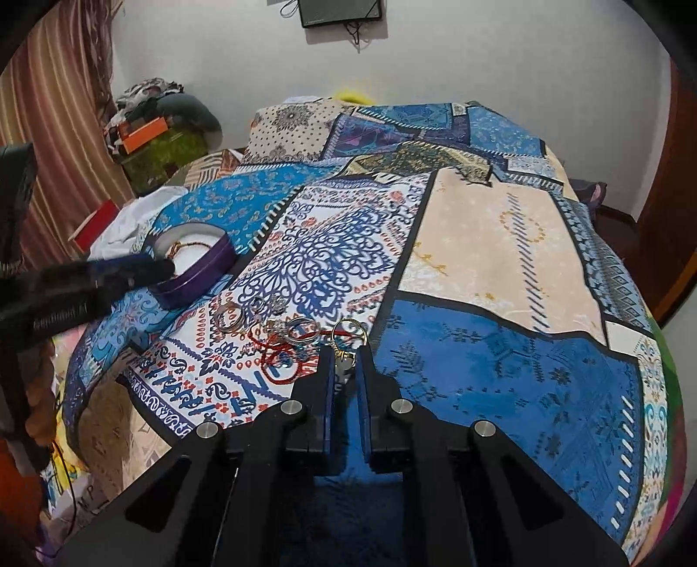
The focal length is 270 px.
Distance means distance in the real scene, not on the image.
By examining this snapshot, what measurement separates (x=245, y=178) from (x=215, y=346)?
1.074ft

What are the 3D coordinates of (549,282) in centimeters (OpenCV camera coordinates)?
(16.8, -0.5, 16.8)

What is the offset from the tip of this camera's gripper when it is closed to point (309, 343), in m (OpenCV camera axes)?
(-0.018, -0.006, 0.017)

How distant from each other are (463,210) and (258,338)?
0.21 m

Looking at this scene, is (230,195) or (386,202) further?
(230,195)

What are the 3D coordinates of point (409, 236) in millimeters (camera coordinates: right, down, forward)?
(54, -40, 200)

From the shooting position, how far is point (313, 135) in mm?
548

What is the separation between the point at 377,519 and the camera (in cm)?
6.3

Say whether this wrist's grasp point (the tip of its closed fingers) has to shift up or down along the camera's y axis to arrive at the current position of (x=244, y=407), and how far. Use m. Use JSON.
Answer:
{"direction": "down", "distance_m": 0.019}

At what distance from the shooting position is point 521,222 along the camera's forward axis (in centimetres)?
22.9

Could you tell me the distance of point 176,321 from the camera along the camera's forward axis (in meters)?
0.22

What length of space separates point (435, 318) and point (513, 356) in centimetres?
5.0

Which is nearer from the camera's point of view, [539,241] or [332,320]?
[332,320]

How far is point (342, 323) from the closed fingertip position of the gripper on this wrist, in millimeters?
28

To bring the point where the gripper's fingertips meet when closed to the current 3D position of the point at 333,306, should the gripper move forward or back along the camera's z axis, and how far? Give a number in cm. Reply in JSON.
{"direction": "forward", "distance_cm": 3.0}

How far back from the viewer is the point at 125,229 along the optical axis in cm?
63.1

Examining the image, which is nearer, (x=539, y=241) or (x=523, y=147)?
(x=539, y=241)

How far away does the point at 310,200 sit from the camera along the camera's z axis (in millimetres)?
309

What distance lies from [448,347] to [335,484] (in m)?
0.09

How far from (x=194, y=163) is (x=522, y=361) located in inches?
51.30

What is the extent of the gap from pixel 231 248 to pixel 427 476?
26.3cm

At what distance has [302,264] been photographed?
0.608 ft

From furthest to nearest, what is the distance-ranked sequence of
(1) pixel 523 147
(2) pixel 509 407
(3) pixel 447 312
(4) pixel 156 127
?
1. (4) pixel 156 127
2. (1) pixel 523 147
3. (3) pixel 447 312
4. (2) pixel 509 407

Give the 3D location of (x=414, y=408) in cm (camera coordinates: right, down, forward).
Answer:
(2.3, 3.7, 7.6)

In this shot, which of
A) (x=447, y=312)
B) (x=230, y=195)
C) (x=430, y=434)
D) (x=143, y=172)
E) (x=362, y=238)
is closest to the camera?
(x=430, y=434)

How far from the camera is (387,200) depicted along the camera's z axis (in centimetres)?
22.3

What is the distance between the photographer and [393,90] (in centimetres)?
109.8
